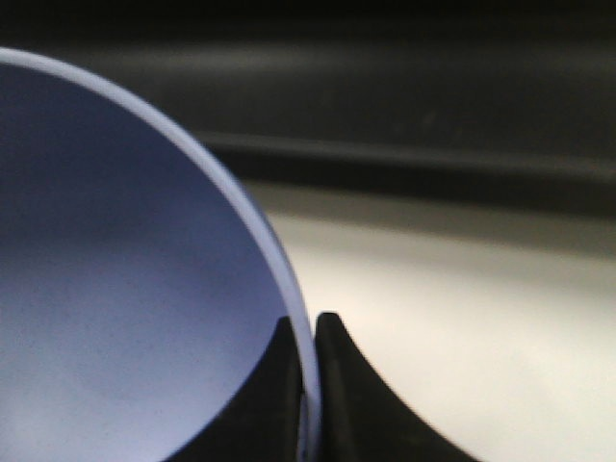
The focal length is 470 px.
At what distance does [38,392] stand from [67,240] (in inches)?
1.93

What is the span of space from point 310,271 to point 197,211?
231mm

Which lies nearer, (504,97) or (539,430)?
(504,97)

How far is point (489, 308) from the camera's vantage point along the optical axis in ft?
1.038

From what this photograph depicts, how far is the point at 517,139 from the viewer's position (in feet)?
0.888

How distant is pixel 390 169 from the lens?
0.277 m

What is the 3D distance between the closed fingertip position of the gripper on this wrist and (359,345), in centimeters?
24.1

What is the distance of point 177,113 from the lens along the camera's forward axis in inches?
13.93

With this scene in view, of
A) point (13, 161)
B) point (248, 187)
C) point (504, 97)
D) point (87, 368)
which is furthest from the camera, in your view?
point (248, 187)

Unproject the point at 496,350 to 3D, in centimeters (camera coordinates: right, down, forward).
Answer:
(12.3, 8.7, 31.7)

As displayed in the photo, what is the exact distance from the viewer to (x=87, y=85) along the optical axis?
0.098 meters

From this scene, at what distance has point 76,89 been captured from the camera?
112mm

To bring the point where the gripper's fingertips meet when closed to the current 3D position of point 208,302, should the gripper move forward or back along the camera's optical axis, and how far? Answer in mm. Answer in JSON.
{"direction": "forward", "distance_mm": 25}

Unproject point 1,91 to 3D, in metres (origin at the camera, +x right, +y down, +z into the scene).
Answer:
(-0.073, -0.030, 0.111)

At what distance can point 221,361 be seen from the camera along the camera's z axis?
0.142 metres

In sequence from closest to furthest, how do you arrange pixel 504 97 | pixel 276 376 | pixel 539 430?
pixel 276 376 → pixel 504 97 → pixel 539 430

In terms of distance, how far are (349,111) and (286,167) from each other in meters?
0.058

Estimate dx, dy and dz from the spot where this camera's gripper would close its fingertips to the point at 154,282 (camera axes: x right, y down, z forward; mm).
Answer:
(-49, -13, 28)

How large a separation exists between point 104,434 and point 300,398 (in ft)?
0.309

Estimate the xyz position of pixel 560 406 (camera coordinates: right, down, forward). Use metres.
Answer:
(0.160, 0.119, 0.305)

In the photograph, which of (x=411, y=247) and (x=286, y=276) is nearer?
(x=286, y=276)

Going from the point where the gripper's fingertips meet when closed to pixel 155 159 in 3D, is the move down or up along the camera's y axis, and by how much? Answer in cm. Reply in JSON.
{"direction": "up", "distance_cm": 4.8}

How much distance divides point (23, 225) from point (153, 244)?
39 mm

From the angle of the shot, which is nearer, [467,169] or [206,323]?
[206,323]

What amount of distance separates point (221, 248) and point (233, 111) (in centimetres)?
22.2

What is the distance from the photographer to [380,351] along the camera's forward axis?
13.53 inches

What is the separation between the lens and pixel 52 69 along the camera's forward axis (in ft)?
0.323
